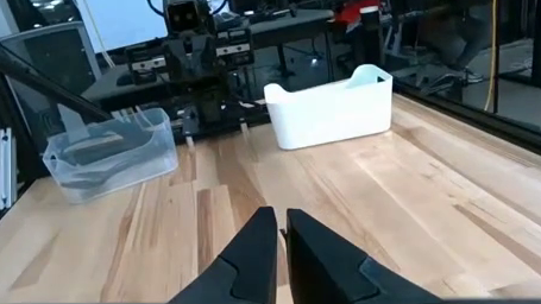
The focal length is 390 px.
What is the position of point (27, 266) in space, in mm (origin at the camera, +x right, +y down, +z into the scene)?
(-289, 137, 439)

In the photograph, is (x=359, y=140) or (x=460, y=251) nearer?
(x=460, y=251)

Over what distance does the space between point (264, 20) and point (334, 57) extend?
2718 mm

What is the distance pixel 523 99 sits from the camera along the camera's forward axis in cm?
283.3

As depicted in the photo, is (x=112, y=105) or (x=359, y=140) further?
(x=112, y=105)

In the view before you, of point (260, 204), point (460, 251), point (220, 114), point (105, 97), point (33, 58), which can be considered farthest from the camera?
point (33, 58)

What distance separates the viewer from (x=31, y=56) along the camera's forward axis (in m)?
1.794

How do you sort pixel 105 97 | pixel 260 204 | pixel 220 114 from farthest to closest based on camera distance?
pixel 105 97, pixel 220 114, pixel 260 204

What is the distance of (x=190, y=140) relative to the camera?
72.1 centimetres

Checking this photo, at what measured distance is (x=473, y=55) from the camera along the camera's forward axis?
320.9cm

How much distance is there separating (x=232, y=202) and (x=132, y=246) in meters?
0.133

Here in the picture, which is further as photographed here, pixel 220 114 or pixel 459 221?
pixel 220 114

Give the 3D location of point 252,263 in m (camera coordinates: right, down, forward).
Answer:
(-0.003, 0.021, 0.071)

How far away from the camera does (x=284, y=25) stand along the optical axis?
1110mm

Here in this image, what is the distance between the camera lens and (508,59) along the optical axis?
3.459 metres

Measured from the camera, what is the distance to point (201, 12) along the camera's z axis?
568 mm

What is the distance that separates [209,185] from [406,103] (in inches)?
15.46

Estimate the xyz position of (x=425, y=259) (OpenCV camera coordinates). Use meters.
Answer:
(0.133, 0.093, 0.339)

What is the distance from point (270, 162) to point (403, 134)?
203mm

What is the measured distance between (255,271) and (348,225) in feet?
1.151

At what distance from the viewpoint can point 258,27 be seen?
3.709 ft

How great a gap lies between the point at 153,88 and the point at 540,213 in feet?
3.178

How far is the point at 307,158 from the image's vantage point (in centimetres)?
57.6
